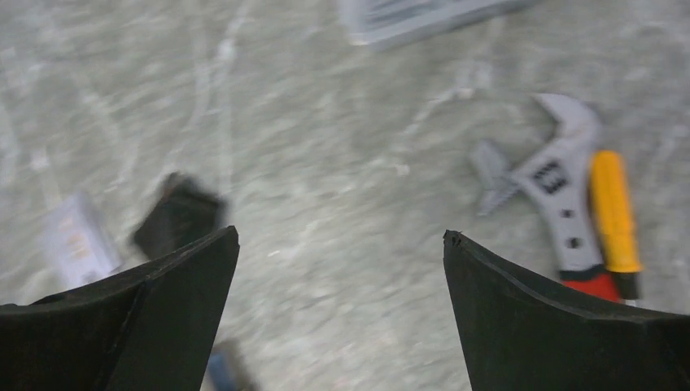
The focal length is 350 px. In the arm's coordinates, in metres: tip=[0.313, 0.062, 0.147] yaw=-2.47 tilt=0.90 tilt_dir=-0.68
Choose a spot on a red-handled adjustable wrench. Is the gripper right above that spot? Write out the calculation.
Red-handled adjustable wrench: at (546, 187)
Going straight down, the gripper lands at: (388, 217)
Error right in the picture ≈ 0.111 m
Error up in the picture ≈ 0.024 m
Picture right, in the arm's axes = (cos(yaw), sin(yaw)) = (cos(-2.47), sin(-2.47)) = (-0.783, -0.622)
Picture up, in the arm's axes = (-sin(yaw), cos(yaw)) = (0.622, -0.783)
Move = error right * picture right + error up * picture up = 0.111 * (-0.783, -0.622) + 0.024 * (0.622, -0.783) = (-0.072, -0.088) m
Goal = tip + move = (0.313, 0.062) + (-0.072, -0.088) = (0.241, -0.026) m
Length of the move = sqrt((-0.072)^2 + (-0.088)^2) = 0.114 m
Lined up (within 0.02 m)? 0.114 >= 0.02, so no
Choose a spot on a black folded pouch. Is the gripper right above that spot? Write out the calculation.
Black folded pouch: at (179, 215)
Going straight down, the gripper lands at: (388, 217)
Error right in the picture ≈ -0.187 m
Error up in the picture ≈ -0.001 m
Picture right, in the arm's axes = (cos(yaw), sin(yaw)) = (cos(-2.47), sin(-2.47)) = (-0.783, -0.622)
Picture up, in the arm's axes = (-sin(yaw), cos(yaw)) = (0.622, -0.783)
Move = error right * picture right + error up * picture up = -0.187 * (-0.783, -0.622) + (-0.001) * (0.622, -0.783) = (0.146, 0.117) m
Goal = tip + move = (0.313, 0.062) + (0.146, 0.117) = (0.459, 0.179) m
Length of the move = sqrt(0.146^2 + 0.117^2) = 0.187 m
Lined up (within 0.02 m)? 0.187 >= 0.02, so no
